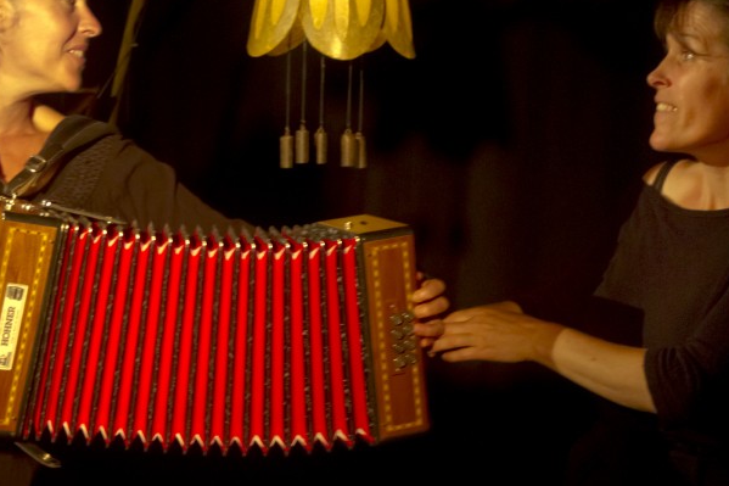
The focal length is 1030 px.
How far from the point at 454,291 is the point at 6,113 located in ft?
4.47

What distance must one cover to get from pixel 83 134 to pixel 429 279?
770 mm

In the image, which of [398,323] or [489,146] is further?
[489,146]

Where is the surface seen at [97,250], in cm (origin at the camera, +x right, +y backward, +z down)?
(-49, -188, 1)

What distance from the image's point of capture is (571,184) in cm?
282

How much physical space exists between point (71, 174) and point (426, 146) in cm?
114

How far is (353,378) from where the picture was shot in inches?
77.3

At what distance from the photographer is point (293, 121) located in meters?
3.02

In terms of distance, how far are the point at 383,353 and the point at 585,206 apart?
108 cm

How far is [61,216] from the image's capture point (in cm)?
187

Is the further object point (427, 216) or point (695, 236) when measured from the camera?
point (427, 216)

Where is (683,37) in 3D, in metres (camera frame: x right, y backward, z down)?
(0.63, -2.08, -0.41)

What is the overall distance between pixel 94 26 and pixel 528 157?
1.26 metres

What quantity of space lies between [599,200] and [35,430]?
1.61 meters

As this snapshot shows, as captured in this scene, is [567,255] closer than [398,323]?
No

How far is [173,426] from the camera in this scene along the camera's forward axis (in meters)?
1.95

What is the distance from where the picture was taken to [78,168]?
209 centimetres

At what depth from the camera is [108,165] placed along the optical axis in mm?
2133

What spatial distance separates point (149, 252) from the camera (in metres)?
1.93

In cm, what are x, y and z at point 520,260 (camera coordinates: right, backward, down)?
(43, -288, 5)

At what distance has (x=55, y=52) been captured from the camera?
2.06 metres
